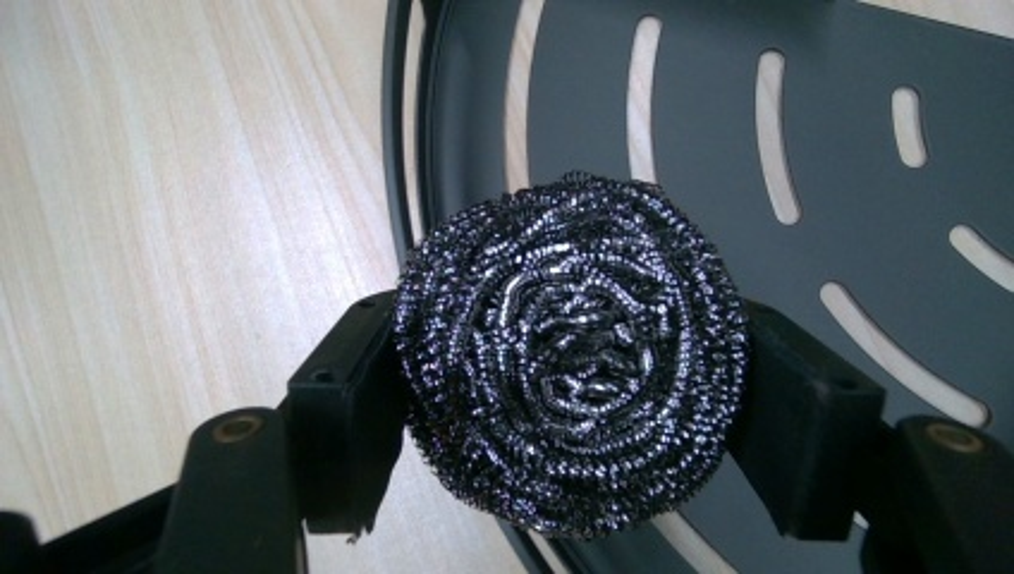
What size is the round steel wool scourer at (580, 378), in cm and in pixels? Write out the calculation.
Actual size ≈ 4.7 cm
Endpoints: (519, 191), (628, 525)
Apparent size = sqrt((628 - 519)^2 + (525 - 191)^2) = 351 px
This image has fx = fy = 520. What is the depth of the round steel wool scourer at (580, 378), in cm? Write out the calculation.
Depth = focal length * actual size / apparent size = 520 * 4.7 / 351 = 7.0 cm
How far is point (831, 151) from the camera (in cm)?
16.0
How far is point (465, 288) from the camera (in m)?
0.068
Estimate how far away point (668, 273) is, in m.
0.064
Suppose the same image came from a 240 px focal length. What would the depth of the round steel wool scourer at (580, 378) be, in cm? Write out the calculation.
Depth = focal length * actual size / apparent size = 240 * 4.7 / 351 = 3.2 cm
